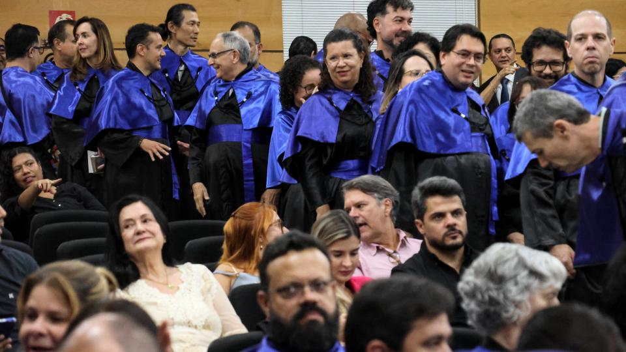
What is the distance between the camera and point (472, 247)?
9054mm

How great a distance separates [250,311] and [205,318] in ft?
1.46

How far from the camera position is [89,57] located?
42.9 feet

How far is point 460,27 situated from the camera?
9.47 metres

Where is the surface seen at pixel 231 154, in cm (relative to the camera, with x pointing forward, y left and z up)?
(1195, 51, 14)

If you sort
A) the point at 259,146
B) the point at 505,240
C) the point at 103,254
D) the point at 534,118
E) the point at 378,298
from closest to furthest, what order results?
the point at 378,298, the point at 534,118, the point at 103,254, the point at 505,240, the point at 259,146

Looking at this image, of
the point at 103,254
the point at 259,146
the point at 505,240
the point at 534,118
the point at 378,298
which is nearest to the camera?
the point at 378,298

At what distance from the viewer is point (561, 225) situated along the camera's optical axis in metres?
8.62

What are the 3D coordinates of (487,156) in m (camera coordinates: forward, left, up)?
(9.40, -0.85, 0.09)

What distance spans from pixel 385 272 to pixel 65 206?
3826 millimetres

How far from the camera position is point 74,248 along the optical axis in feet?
27.5

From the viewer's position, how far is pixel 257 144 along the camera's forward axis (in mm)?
12084

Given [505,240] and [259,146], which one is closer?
[505,240]

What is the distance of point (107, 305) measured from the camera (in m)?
4.17

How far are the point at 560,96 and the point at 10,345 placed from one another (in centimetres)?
214

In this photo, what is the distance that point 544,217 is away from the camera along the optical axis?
854cm

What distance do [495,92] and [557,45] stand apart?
1.60 m

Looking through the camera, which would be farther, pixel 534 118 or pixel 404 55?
pixel 404 55

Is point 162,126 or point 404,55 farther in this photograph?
point 162,126

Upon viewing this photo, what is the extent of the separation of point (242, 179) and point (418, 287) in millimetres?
7364

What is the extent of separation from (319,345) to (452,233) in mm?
2627

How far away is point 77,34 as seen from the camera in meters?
13.0

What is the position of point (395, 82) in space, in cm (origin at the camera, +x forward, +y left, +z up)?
(1019, -44, 50)
